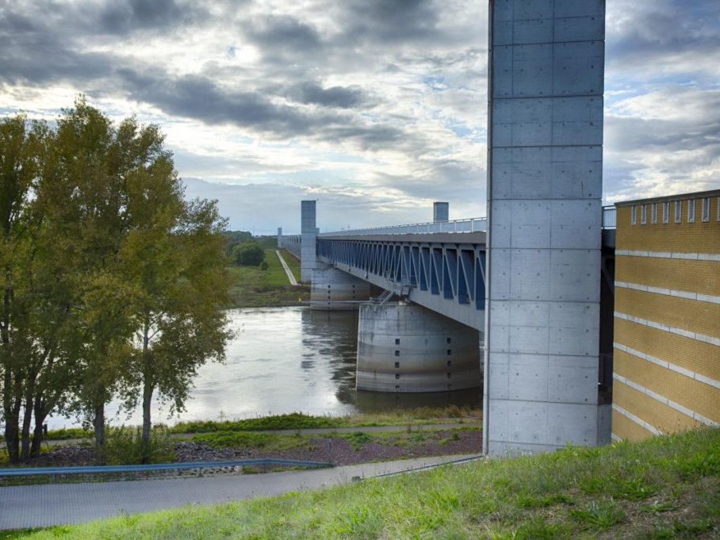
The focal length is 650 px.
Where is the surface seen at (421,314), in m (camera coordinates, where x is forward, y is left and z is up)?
(37.31, -3.53, -2.55)

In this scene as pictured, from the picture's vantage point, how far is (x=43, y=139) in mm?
19781

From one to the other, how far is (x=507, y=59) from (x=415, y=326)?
21387 millimetres

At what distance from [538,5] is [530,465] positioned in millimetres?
12959

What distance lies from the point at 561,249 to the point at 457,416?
1303 cm

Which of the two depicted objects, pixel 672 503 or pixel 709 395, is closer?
pixel 672 503

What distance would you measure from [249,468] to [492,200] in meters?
9.90

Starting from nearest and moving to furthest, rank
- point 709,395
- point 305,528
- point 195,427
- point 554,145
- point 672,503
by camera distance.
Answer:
1. point 672,503
2. point 305,528
3. point 709,395
4. point 554,145
5. point 195,427

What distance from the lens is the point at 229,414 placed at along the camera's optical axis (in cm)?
3001

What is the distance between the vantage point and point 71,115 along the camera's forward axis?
19794mm

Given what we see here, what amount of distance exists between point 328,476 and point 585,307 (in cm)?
817

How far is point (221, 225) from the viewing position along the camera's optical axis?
21050 mm

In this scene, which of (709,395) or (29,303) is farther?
(29,303)

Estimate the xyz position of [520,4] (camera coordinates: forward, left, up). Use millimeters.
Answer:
(17461, -4321, 7142)

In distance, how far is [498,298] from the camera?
1797 centimetres

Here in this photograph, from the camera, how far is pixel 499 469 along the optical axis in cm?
958

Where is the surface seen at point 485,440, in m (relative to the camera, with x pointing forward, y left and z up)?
(18.43, -3.57, -4.83)

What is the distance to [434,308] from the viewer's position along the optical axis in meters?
31.3

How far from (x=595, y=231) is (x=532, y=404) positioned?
5.04 meters

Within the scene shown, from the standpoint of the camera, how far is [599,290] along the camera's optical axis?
692 inches

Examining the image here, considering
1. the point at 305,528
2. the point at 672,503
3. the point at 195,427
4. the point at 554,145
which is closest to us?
the point at 672,503

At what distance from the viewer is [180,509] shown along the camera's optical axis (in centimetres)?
1238
